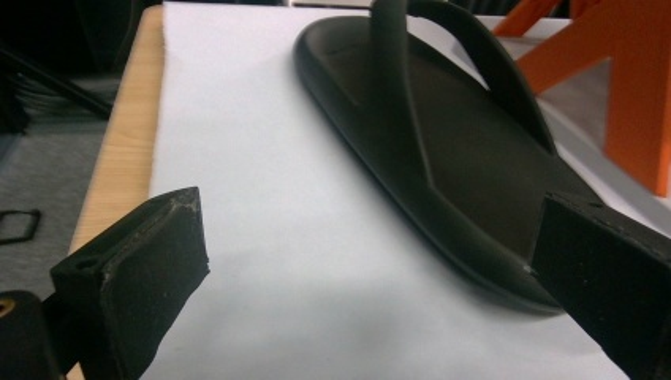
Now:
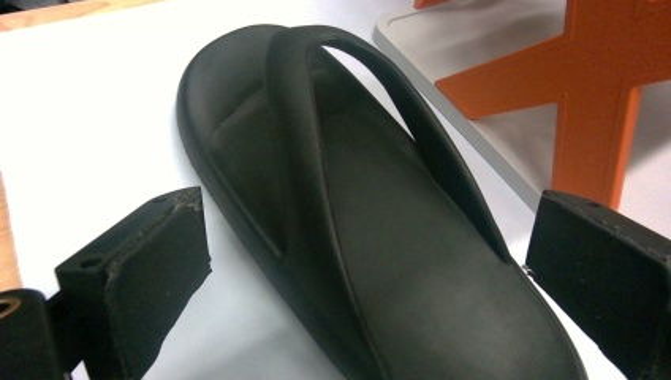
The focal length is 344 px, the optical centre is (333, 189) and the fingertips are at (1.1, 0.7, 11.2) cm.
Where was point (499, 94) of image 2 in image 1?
[563, 61]
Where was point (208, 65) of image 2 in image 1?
[325, 26]
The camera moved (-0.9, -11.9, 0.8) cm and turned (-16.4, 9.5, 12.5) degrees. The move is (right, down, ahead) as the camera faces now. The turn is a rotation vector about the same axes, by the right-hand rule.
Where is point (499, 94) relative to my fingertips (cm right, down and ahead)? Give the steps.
Same point in image 1: (563, 61)
Lens distortion: small
Corrected for the turn = (563, 61) rotated by (16.4, -9.5, -12.5) degrees = (475, -97)
Disparity in y = -97 - 94 = -191 px
Pixels from centre = -97 - 189 = -286 px
Depth = (focal length * move down - pixels from centre * move ahead) / disparity = (344 * (-11.9) - (-286) * 0.8) / (-191) = (-4093.6 - (-228.8)) / (-191) = -3864.8 / (-191) = 20.2 cm
Right of the camera = (x - centre x) * depth / focal length = (499 - 333) * 20.2 / 344 = 9.7 cm
Down from the camera = (y - centre y) * depth / focal length = (94 - 189) * 20.2 / 344 = -5.6 cm
Offset = (right, down, depth) - fingertips = (9.7, -5.6, 20.2) - (1.1, 0.7, 11.2) = (8.6, -6.3, 9.0) cm
Is that point where the fingertips would close? no
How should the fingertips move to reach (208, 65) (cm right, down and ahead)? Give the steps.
Same point in image 1: (325, 26)
Lens distortion: small
Corrected for the turn = (325, 26) rotated by (16.4, -9.5, -12.5) degrees = (203, -111)
Disparity in y = -111 - 65 = -176 px
Pixels from centre = -111 - 189 = -300 px
Depth = (focal length * move down - pixels from centre * move ahead) / disparity = (344 * (-11.9) - (-300) * 0.8) / (-176) = (-4093.6 - (-240)) / (-176) = -3853.6 / (-176) = 21.9 cm
Right of the camera = (x - centre x) * depth / focal length = (208 - 333) * 21.9 / 344 = -8.0 cm
Down from the camera = (y - centre y) * depth / focal length = (65 - 189) * 21.9 / 344 = -7.9 cm
Offset = (right, down, depth) - fingertips = (-8.0, -7.9, 21.9) - (1.1, 0.7, 11.2) = (-9.1, -8.6, 10.7) cm
Is that point where the fingertips would close? no
